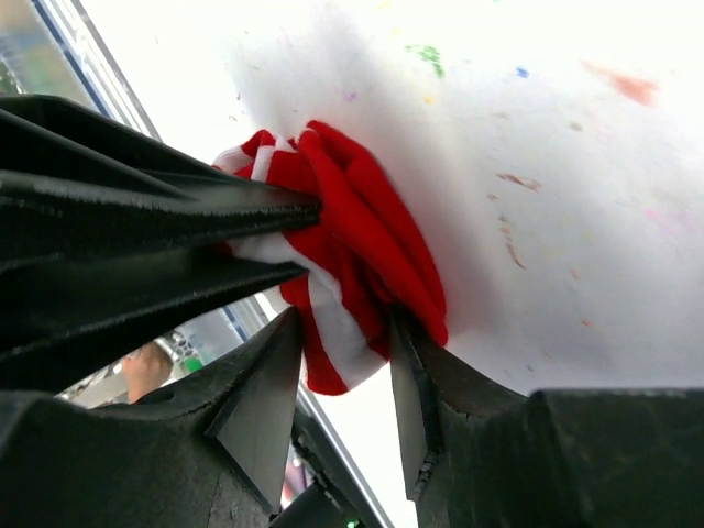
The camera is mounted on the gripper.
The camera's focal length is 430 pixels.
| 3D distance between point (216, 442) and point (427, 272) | 8 cm |
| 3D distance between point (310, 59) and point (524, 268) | 8 cm |
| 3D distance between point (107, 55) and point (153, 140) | 19 cm |
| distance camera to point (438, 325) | 13 cm |
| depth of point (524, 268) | 10 cm |
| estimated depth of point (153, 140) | 12 cm |
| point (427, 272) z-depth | 12 cm |
